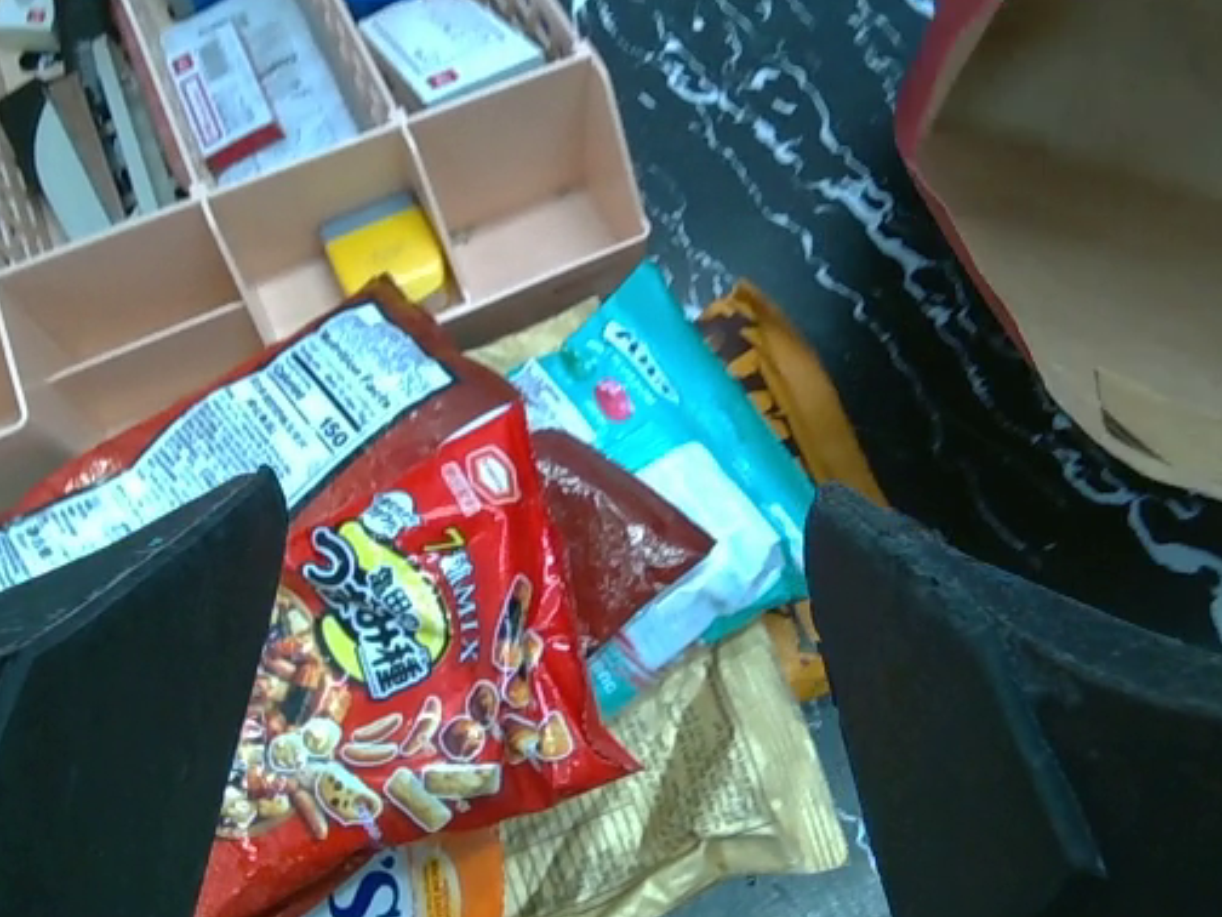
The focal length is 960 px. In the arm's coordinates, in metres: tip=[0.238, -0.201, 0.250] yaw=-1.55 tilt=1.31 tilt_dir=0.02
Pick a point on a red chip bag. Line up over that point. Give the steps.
Red chip bag: pixel (425, 699)
Where the gripper would land: (533, 639)
Offset right in the image ≈ -0.029 m
Offset up in the image ≈ -0.016 m
Image right, in the arm's axes = (cos(yaw), sin(yaw)) = (cos(-1.55), sin(-1.55)) = (0.021, -1.000)
Image up, in the arm's axes = (-sin(yaw), cos(yaw)) = (1.000, 0.021)
Move = offset right × image right + offset up × image up = -0.029 × (0.021, -1.000) + (-0.016) × (1.000, 0.021) = (-0.017, 0.029) m
New position = tip + move = (0.238, -0.201) + (-0.017, 0.029) = (0.221, -0.172) m
Length of the move = √((-0.017)² + 0.029²) = 0.034 m
Already lined up (within 0.02 m)? 0.034 ≥ 0.02, so no
